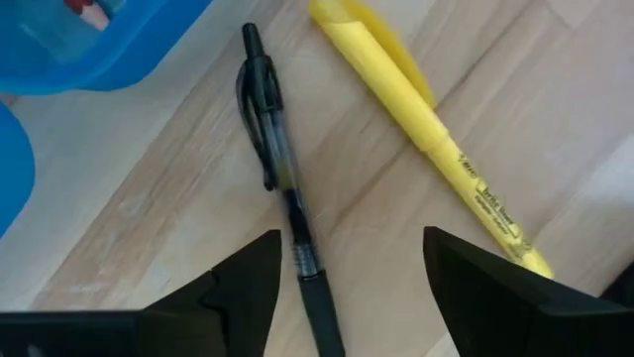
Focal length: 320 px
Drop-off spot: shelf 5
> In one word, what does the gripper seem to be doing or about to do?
Grasping
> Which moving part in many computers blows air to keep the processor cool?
A fan
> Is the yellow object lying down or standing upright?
It is lying down on the surface.
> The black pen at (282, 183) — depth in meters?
0.11
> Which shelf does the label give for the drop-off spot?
Shelf 5
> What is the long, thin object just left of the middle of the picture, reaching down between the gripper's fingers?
A black pen
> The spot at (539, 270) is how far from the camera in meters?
0.12
